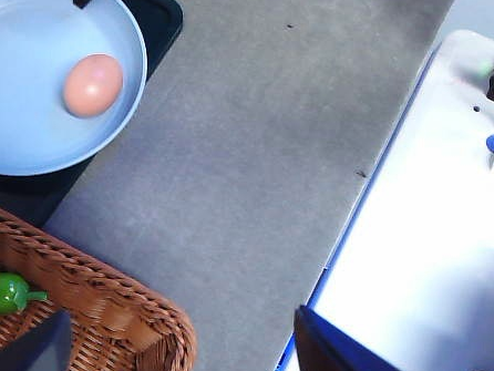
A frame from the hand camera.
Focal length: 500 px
Q: To separate the green pepper seen at column 0, row 294 from the egg seen at column 93, row 81 by inserting the gripper between them, on which side of the egg seen at column 93, row 81 does it enter in the image, left or right?
[a] left [b] right
A: a
Q: Is this statement true or false: the egg seen at column 93, row 81 is not to the left of the green pepper seen at column 0, row 294?
[a] false [b] true
A: b
